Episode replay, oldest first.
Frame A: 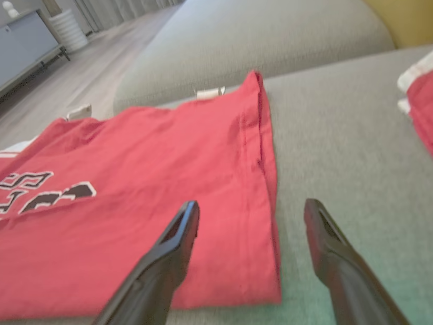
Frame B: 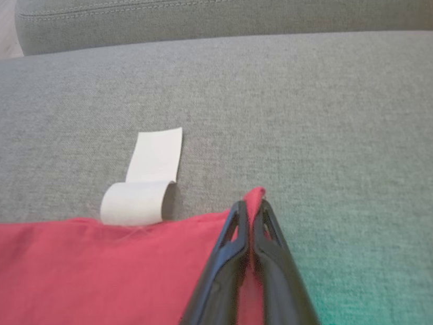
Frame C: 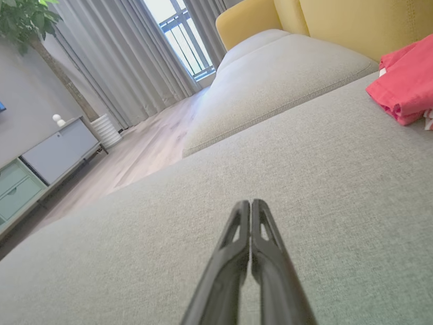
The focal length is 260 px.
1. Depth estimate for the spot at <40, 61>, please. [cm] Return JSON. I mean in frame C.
{"value_cm": 331.7}
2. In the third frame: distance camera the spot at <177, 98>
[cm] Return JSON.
{"value_cm": 390.9}
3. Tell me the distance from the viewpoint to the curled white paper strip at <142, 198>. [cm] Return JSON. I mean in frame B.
{"value_cm": 11.5}
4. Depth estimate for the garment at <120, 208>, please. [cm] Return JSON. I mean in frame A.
{"value_cm": 19.1}
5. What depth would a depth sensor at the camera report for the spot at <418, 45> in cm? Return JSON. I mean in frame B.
{"value_cm": 16.7}
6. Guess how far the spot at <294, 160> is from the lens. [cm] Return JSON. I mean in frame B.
{"value_cm": 12.3}
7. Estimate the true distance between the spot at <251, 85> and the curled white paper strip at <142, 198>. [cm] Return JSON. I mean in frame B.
{"value_cm": 9.2}
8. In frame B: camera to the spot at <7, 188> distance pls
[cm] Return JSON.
{"value_cm": 14.2}
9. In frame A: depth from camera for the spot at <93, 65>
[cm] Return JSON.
{"value_cm": 233.6}
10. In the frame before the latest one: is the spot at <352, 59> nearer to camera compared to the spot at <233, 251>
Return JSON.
{"value": false}
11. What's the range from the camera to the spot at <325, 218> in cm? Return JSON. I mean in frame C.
{"value_cm": 19.5}
